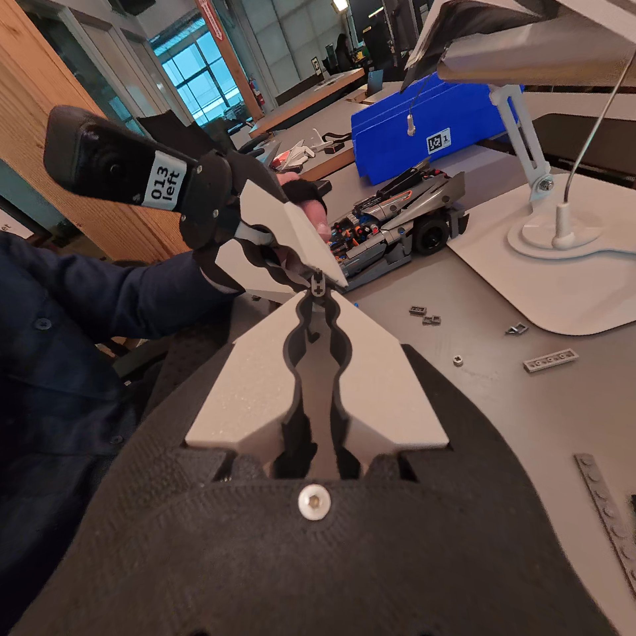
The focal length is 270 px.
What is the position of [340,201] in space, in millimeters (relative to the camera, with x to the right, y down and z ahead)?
(47, -250, 574)

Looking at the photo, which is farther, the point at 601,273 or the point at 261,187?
the point at 601,273

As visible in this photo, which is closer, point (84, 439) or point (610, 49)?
point (610, 49)

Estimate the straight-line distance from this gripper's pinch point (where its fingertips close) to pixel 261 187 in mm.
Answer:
84

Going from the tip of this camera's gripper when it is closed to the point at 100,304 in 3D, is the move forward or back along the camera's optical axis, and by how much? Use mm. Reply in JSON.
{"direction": "forward", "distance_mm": 232}

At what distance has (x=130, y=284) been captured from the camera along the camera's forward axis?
39.9cm

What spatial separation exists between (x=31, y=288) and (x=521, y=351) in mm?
525

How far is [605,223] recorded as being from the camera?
0.826 ft

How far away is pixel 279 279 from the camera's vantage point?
0.17 m

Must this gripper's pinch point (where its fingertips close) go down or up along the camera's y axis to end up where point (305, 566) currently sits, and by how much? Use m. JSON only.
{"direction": "down", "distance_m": 0.054}

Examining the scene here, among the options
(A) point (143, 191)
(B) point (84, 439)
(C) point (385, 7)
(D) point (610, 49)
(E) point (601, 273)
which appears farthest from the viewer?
(C) point (385, 7)

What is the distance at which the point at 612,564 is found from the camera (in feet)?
0.42

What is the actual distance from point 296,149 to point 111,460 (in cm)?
89.4

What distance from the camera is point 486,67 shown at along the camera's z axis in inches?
8.07

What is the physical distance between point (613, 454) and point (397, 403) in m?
0.18

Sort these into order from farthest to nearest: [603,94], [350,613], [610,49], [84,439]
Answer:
1. [603,94]
2. [84,439]
3. [610,49]
4. [350,613]

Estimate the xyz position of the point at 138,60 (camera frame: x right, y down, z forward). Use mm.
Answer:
(-2624, -3772, 3903)

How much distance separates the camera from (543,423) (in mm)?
176

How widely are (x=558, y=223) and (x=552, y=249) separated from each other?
0.03m

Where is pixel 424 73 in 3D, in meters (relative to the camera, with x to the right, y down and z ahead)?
(0.133, -0.305, 0.333)

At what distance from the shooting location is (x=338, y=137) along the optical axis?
0.80 metres

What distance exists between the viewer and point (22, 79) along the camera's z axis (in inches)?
19.19

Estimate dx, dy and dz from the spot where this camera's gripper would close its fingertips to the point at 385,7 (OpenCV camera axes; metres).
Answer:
(0.326, -1.489, 1.140)

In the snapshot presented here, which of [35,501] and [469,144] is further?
[469,144]

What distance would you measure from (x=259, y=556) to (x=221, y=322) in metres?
0.39

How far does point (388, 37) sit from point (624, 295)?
15.572 feet

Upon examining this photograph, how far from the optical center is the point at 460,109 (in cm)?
45.6
